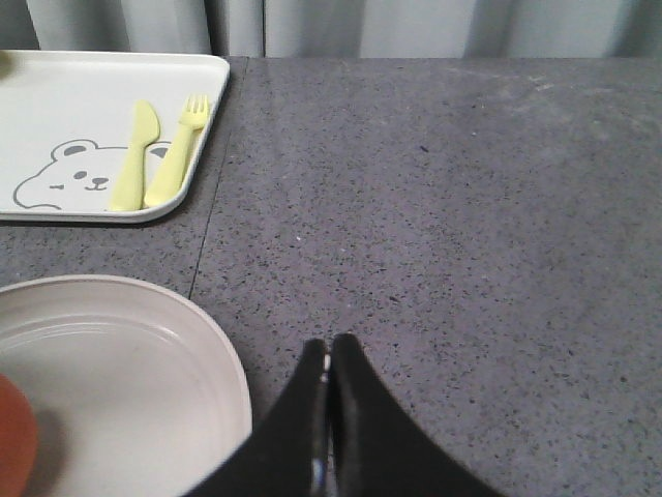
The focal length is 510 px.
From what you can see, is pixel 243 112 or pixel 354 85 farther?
pixel 354 85

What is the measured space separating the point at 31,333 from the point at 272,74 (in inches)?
14.30

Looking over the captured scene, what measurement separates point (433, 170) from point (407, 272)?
0.12 metres

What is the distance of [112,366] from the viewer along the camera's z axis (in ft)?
0.89

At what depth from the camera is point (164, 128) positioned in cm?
44.4

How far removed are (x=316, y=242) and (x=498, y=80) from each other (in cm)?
32.3

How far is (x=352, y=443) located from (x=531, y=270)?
0.941ft

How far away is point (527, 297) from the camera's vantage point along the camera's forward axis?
1.023ft

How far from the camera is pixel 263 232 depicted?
0.35 meters

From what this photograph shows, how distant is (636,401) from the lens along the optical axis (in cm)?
26.0

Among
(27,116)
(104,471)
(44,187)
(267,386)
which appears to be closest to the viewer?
(104,471)

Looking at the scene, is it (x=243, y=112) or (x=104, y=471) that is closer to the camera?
(x=104, y=471)

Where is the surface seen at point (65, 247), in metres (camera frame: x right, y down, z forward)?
(-0.172, 0.008, 0.337)

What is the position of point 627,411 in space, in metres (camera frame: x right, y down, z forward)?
(0.149, 0.087, 0.256)

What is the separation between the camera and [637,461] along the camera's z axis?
0.24 metres

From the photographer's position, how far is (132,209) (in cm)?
35.3

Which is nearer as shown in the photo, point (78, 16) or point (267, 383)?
point (267, 383)

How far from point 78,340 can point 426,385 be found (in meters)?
0.19

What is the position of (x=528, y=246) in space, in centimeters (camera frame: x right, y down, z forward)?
(13.6, 0.7, 34.7)

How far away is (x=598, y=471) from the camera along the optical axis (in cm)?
23.3

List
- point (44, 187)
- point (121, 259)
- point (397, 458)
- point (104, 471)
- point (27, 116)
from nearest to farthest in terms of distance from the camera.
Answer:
point (397, 458) < point (104, 471) < point (121, 259) < point (44, 187) < point (27, 116)

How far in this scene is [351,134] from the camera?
1.493 ft

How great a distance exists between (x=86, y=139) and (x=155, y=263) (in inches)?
6.67
